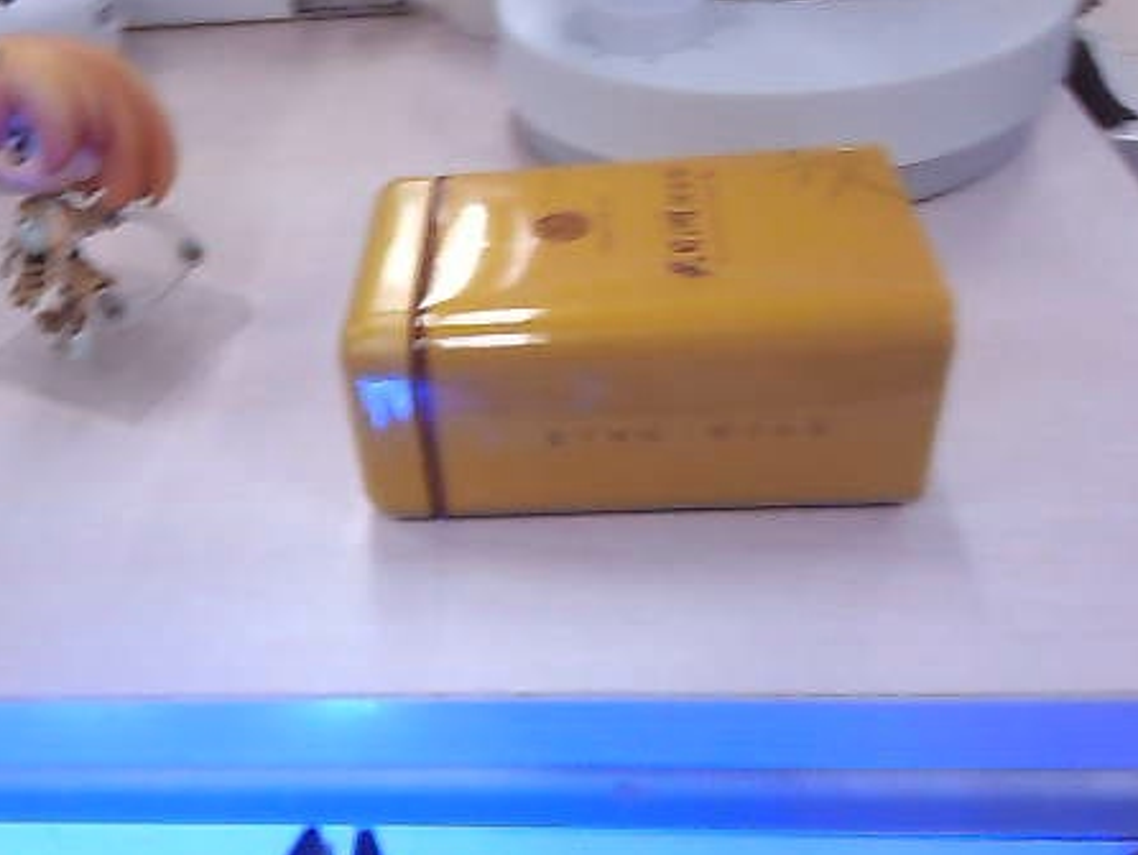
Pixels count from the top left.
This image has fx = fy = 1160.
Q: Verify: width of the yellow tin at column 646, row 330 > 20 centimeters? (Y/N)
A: N.
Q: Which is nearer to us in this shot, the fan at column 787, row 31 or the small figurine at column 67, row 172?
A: small figurine
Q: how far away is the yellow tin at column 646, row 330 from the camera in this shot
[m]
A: 0.252
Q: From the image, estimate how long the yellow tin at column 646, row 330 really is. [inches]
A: 5.2
